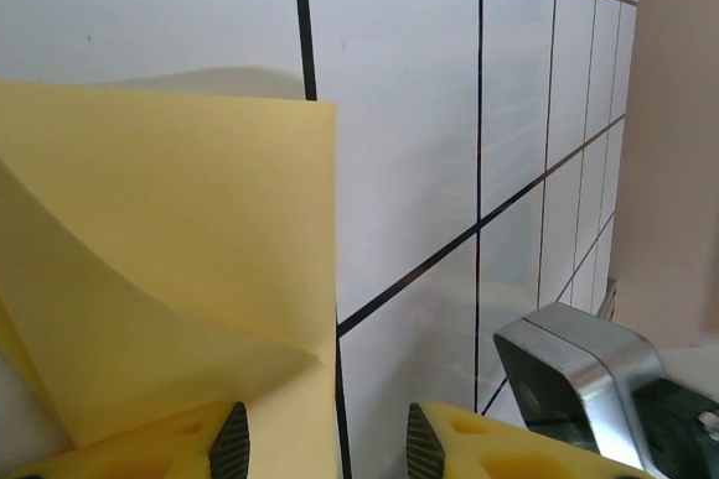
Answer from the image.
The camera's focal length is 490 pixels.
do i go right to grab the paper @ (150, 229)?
no

